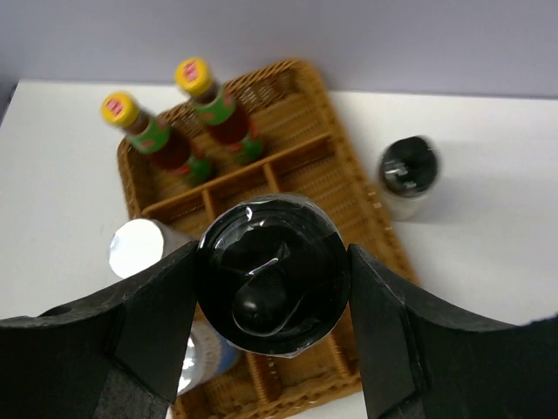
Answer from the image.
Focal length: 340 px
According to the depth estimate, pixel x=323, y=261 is 0.125 m from the camera.
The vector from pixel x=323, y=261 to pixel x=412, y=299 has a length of 0.044 m.
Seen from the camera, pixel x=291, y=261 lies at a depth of 0.120 m.
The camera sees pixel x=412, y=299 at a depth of 0.084 m.
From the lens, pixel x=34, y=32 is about 0.486 m away.
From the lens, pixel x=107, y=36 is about 0.466 m away.
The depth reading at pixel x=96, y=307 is 0.078 m.
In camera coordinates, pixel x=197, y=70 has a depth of 0.301 m.
